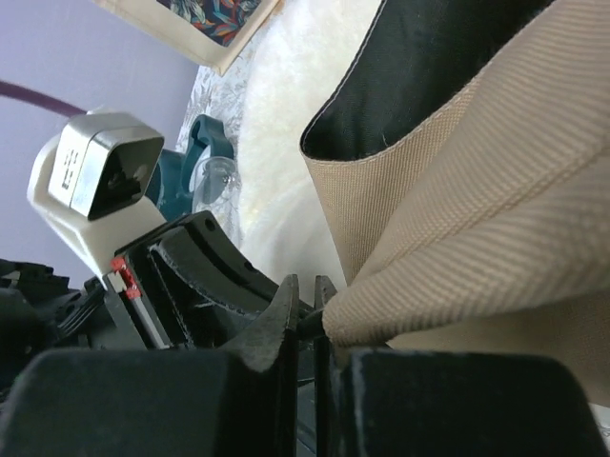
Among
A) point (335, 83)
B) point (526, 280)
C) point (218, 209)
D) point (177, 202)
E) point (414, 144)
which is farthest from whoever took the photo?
point (177, 202)

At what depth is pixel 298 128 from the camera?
33.1 centimetres

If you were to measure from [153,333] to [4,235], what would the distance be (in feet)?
2.345

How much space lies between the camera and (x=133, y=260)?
0.538 feet

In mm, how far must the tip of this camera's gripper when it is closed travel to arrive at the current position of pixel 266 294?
53

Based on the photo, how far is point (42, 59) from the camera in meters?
0.686

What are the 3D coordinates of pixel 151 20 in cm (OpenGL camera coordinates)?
(-26.3, 35.4, -61.5)

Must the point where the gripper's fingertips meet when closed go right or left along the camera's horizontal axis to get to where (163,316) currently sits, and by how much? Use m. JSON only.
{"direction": "left", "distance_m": 0.065}

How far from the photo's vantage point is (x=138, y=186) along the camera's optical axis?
19.3cm

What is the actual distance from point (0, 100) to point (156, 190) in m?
0.303

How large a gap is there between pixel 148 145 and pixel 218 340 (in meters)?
0.102

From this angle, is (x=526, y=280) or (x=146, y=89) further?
(x=146, y=89)

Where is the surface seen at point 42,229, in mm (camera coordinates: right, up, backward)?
(-521, 5, -722)

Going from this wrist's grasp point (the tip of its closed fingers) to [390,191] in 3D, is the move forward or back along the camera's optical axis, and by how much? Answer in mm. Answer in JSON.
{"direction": "back", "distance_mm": 20}

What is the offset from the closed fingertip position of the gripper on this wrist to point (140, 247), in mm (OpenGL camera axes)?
(-75, 13, -20)

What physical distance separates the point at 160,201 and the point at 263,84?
385mm

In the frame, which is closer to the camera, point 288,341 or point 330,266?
point 288,341

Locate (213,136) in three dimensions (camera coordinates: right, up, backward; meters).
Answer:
(-0.158, 0.158, -0.613)

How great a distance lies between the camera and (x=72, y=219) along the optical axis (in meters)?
0.166

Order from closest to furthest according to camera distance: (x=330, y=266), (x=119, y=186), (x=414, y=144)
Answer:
(x=414, y=144) < (x=119, y=186) < (x=330, y=266)

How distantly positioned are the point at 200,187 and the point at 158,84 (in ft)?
1.265

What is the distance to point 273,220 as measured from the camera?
12.49 inches

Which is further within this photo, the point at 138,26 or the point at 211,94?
the point at 211,94

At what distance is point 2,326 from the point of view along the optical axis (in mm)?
174

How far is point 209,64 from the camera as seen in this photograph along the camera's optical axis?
699 millimetres

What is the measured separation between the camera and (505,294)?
6.3 centimetres
